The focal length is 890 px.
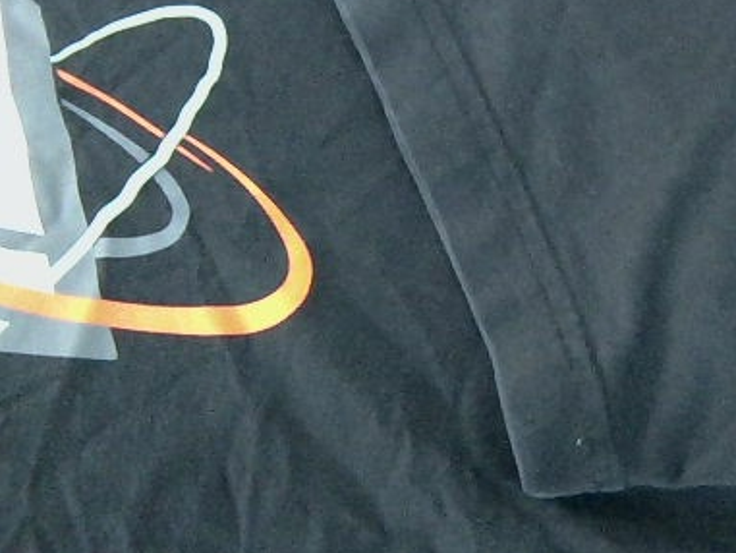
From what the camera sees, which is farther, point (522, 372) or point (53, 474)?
point (53, 474)

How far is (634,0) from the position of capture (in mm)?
238

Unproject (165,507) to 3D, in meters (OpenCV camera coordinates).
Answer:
(-0.053, 0.061, 0.244)

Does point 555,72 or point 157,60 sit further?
point 157,60

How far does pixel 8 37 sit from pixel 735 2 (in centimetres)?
21.8

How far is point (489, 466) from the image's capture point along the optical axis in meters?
0.226

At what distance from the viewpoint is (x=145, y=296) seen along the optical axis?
260 mm

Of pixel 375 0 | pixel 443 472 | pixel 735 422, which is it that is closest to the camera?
pixel 735 422

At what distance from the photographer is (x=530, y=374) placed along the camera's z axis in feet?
0.718

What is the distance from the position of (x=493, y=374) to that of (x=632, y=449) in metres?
0.042

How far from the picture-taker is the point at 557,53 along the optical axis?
0.241m

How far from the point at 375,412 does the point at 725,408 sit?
8.8 centimetres

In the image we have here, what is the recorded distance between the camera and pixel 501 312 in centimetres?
22.7

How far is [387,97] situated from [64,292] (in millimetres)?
107

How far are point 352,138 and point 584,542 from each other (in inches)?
4.98

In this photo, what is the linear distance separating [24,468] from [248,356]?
68 mm

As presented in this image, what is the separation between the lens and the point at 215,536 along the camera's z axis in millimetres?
239

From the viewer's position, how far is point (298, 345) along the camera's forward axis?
24.6 centimetres

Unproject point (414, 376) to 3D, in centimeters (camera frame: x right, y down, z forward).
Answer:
(1.2, 2.6, 23.6)

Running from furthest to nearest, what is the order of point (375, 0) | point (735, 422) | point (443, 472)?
point (375, 0), point (443, 472), point (735, 422)

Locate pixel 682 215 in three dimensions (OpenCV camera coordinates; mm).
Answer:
(79, -15, 216)

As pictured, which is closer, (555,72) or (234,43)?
(555,72)

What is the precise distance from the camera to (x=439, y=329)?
0.238 m
